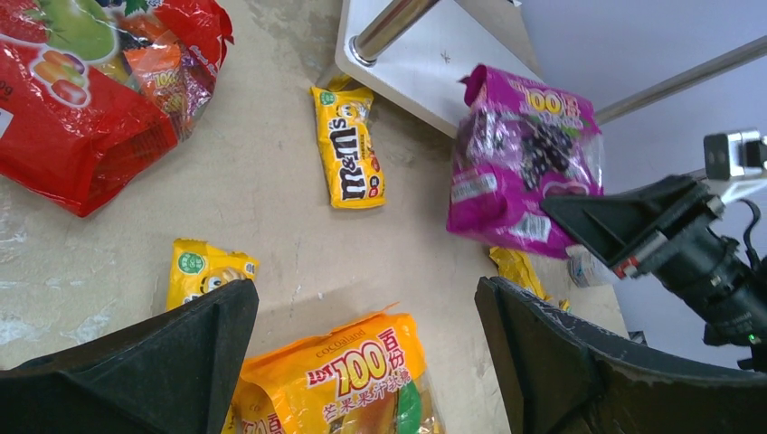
Trimming a strip off just one side edge, which side, right or left, would you crop to cut out the glossy purple grape-candy pouch but keep the green round badge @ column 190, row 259?
Answer:
Right
If the column index for the green round badge were accidentally copied from the glossy purple grape-candy pouch, would it be too small or too large, with columns numbered left to right?
Answer:
Too large
Suppose the image is a map with north at the top. Is the yellow packet @ column 350, row 162 north of the green round badge?
Answer:
Yes
If the camera's far clipping plane were pulled steadily inward, which of the green round badge or the yellow packet @ column 350, row 162 would get clipped first?
Answer:
The yellow packet
Zoomed in at the bottom of this image and scrolling up, which of the green round badge or the glossy purple grape-candy pouch comes into view first?
Answer:
The green round badge
